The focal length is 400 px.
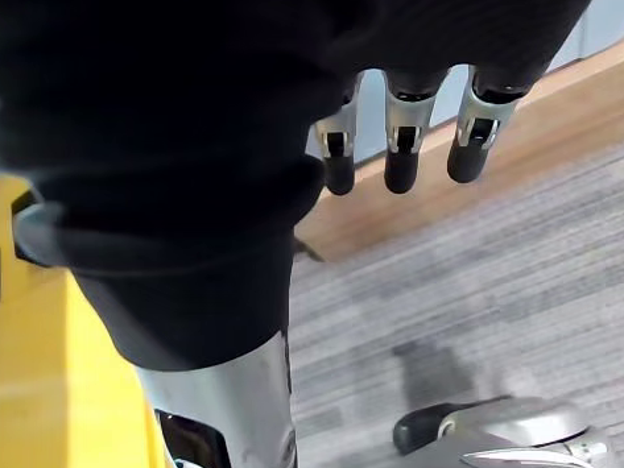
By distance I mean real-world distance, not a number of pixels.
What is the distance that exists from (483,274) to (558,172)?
0.19 metres

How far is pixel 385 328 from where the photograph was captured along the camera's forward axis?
59.5cm

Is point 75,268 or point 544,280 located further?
point 544,280

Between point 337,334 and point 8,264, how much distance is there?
572 millimetres

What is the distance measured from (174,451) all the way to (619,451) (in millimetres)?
587

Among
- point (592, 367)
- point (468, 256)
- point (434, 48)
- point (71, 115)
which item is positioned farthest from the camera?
point (468, 256)

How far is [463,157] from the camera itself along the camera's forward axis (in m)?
0.16

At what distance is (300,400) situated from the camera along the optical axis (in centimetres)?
61.1

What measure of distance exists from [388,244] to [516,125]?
0.24 m

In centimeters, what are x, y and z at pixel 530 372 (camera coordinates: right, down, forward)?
(29.1, 18.3, 50.1)

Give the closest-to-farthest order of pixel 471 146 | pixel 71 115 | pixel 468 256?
pixel 71 115 < pixel 471 146 < pixel 468 256

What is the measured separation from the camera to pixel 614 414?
0.45m

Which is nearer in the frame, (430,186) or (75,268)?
(75,268)

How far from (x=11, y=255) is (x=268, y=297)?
836 mm

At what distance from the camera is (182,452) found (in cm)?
7.2

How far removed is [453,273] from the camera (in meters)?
0.59

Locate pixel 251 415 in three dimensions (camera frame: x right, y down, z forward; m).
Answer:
(-0.011, 0.033, 0.070)

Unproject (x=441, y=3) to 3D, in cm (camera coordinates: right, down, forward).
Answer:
(1.9, -3.3, 6.0)

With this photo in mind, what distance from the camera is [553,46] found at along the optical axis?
76 millimetres

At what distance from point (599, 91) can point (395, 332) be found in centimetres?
40.4

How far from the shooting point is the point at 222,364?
64 millimetres

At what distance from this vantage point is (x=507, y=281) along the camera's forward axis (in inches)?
21.80
